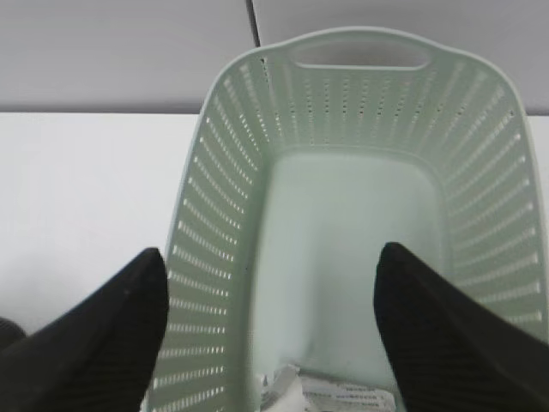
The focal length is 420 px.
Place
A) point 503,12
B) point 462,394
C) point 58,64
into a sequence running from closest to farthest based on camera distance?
point 462,394, point 503,12, point 58,64

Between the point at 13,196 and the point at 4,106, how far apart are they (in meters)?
0.078

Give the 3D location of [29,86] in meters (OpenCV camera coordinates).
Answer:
(-0.171, -0.073, 0.295)

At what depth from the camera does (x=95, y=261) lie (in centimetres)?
27.2

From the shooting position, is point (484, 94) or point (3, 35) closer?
point (484, 94)

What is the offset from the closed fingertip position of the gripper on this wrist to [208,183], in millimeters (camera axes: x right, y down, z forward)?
(-33, -29, 91)

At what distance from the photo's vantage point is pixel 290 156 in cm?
27.8

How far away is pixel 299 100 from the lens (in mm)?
244

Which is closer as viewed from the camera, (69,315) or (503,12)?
(69,315)

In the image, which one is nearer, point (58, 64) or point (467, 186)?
point (467, 186)

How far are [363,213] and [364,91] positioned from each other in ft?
0.248

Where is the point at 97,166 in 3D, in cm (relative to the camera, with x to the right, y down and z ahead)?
(-12.5, -1.7, 29.6)

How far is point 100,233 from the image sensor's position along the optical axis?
278mm

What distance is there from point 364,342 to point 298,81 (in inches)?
5.90

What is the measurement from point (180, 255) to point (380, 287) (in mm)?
100

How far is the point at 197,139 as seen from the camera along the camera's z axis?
0.195m

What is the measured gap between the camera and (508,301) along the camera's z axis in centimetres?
18.9

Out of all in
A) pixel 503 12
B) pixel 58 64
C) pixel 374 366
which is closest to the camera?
pixel 503 12

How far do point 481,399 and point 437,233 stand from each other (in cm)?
19.9

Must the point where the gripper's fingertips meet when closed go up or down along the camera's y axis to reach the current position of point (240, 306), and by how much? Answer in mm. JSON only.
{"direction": "down", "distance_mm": 42}

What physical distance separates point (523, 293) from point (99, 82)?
0.896 feet

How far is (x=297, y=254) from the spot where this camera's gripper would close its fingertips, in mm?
139

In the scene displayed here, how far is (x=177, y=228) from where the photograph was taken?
0.184m

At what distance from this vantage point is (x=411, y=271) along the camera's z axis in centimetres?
10.0

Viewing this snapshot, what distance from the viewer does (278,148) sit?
10.79 inches

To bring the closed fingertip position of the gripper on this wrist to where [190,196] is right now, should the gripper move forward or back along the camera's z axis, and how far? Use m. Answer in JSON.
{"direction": "forward", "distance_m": 0.074}

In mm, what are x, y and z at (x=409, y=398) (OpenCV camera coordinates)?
(31, 48, 99)
